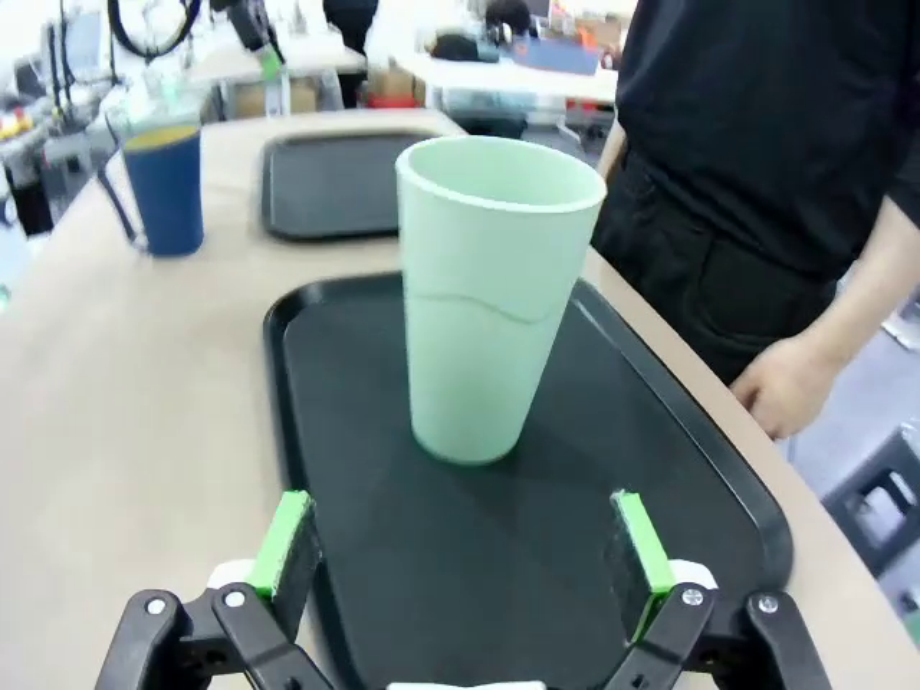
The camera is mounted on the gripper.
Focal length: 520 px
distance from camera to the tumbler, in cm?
21.3
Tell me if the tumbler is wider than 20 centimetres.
nope
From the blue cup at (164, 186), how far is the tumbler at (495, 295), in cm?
34.4
